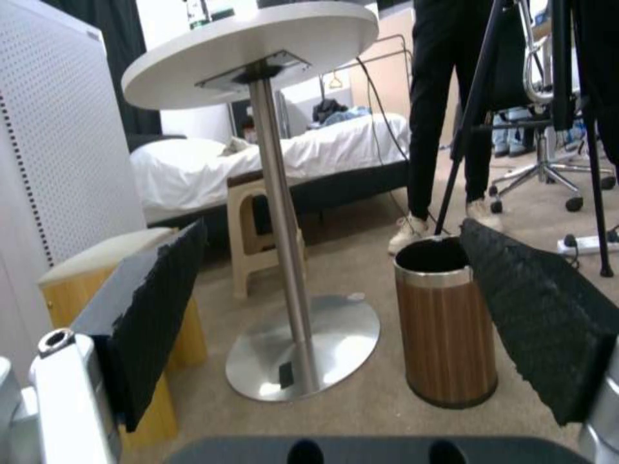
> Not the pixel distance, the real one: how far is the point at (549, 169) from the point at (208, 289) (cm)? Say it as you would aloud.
two hundred twenty-four centimetres
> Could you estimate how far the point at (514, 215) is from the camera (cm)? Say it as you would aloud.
one hundred seventy-one centimetres
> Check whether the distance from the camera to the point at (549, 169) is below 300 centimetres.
yes
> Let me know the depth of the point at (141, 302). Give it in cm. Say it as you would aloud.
eight centimetres
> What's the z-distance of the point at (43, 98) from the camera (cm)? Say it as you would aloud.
one hundred two centimetres
